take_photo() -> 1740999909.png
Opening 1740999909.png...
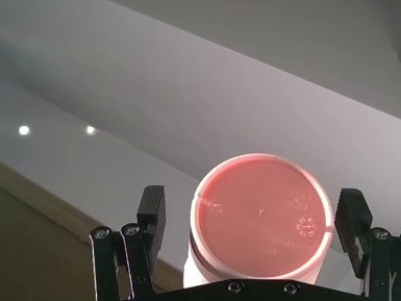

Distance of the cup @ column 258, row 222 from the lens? Seen from the camera, the cup @ column 258, row 222 lies at a depth of 140 millimeters.
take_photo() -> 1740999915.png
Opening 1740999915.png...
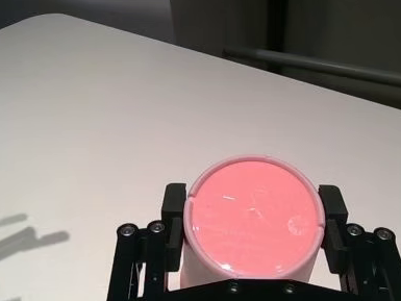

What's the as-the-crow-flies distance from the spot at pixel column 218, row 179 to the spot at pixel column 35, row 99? The spot at pixel column 35, row 99 lies at a distance from the spot at pixel column 218, row 179 of about 405 millimeters.
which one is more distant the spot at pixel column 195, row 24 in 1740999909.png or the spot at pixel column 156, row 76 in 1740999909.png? Comparing the spot at pixel column 156, row 76 in 1740999909.png and the spot at pixel column 195, row 24 in 1740999909.png, the more distant object is the spot at pixel column 156, row 76 in 1740999909.png.
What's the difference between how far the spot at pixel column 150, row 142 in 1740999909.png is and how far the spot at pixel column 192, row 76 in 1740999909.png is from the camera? The offset in depth of the spot at pixel column 150, row 142 in 1740999909.png relative to the spot at pixel column 192, row 76 in 1740999909.png is 304 millimeters.
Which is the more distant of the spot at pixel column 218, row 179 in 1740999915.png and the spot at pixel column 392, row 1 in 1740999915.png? Looking at the spot at pixel column 218, row 179 in 1740999915.png and the spot at pixel column 392, row 1 in 1740999915.png, the one further back is the spot at pixel column 392, row 1 in 1740999915.png.
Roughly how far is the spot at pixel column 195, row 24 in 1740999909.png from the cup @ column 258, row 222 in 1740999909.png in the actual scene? The real-world distance between the spot at pixel column 195, row 24 in 1740999909.png and the cup @ column 258, row 222 in 1740999909.png is approximately 676 millimeters.
